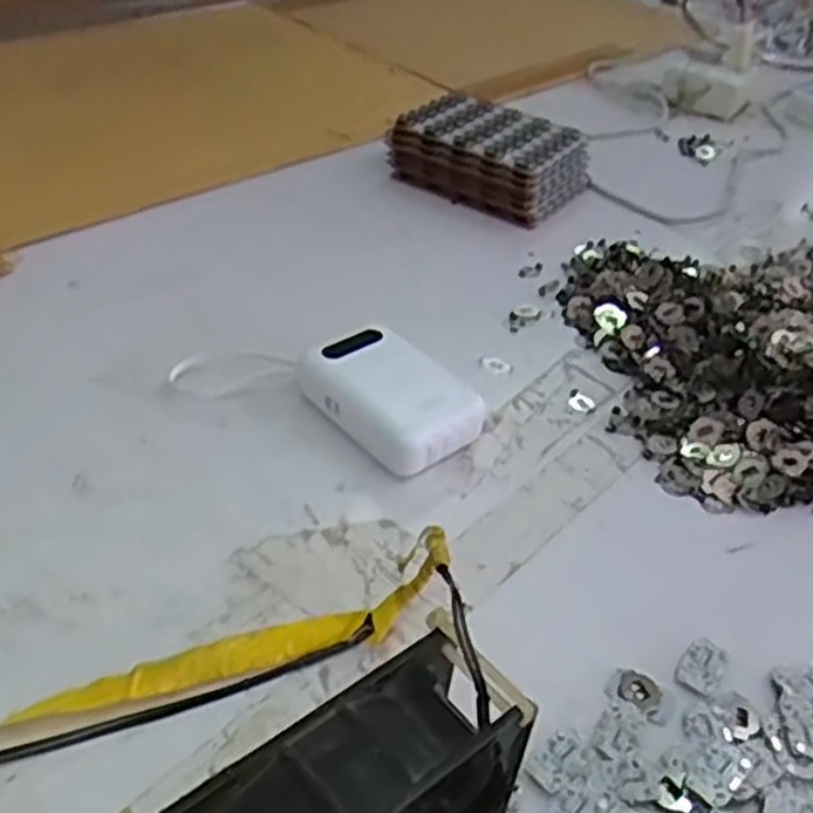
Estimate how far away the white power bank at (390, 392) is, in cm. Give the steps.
Edge pixels: (327, 342), (455, 453)
Real span: about 10.1 cm
Span in the image = sqrt((455 - 327)^2 + (453 - 342)^2) = 169 px
Focal length: about 870 px
Distance from the camera = focal length * real span / span in the image = 870 * 10.1 / 169 = 52.0 cm
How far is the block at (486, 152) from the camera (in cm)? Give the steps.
Edge pixels: (392, 126), (586, 188)
Real span: about 18.4 cm
Span in the image = sqrt((586 - 392)^2 + (188 - 126)^2) = 204 px
Distance from the camera = focal length * real span / span in the image = 870 * 18.4 / 204 = 78.5 cm
